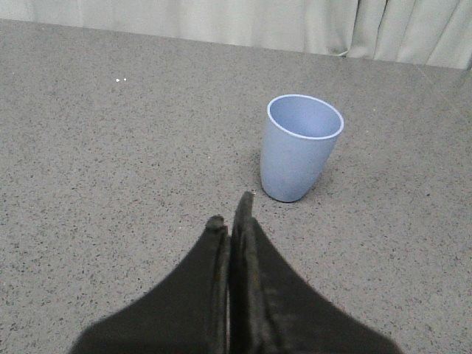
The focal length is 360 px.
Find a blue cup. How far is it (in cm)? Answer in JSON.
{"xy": [299, 147], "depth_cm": 34.6}
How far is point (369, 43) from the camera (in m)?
0.737
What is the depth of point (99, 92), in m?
0.534
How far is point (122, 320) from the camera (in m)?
0.063
